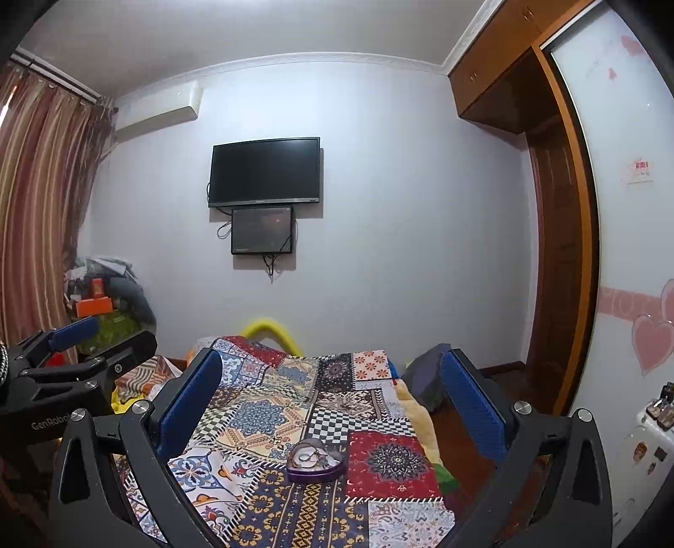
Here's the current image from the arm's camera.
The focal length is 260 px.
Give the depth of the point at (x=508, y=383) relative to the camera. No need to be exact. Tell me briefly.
The distance between the lens and the point at (x=508, y=383) is 61 in.
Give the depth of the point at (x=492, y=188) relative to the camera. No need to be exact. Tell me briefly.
The distance between the lens and the point at (x=492, y=188) is 63 in.
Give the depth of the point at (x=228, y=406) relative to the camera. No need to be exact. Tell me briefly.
The distance between the lens and the point at (x=228, y=406) is 22 in.
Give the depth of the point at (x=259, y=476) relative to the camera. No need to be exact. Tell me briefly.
The distance between the lens and the point at (x=259, y=476) is 14 in.
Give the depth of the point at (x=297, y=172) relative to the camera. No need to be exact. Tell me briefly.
The distance between the lens and the point at (x=297, y=172) is 59 in.
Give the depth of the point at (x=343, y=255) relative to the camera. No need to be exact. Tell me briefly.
The distance between the lens and the point at (x=343, y=255) is 64 in.
